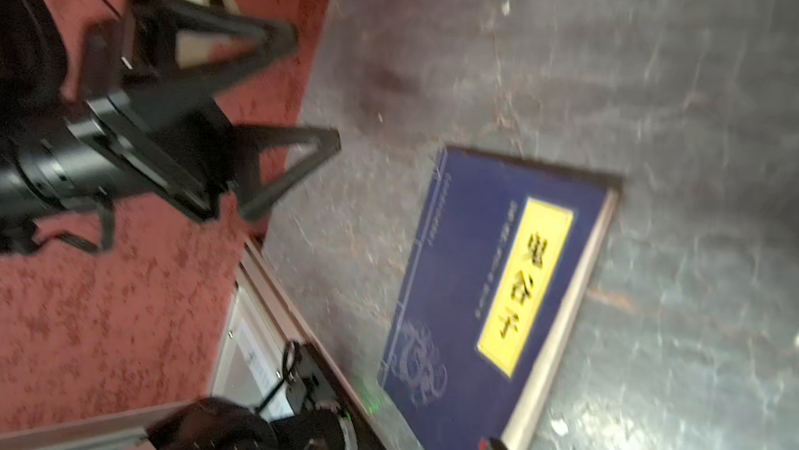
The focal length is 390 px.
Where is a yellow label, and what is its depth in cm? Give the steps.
Pixel: (546, 220)
Opposite edges: (495, 366), (551, 204)
Apparent span = √((551 - 495)² + (366 - 204)²) = 171 px
Actual span ≈ 9.5 cm
Depth = focal length · actual span / apparent span = 390 · 9.5 / 171 = 21.7 cm
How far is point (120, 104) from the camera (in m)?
0.161
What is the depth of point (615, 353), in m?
0.206
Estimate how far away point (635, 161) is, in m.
0.205
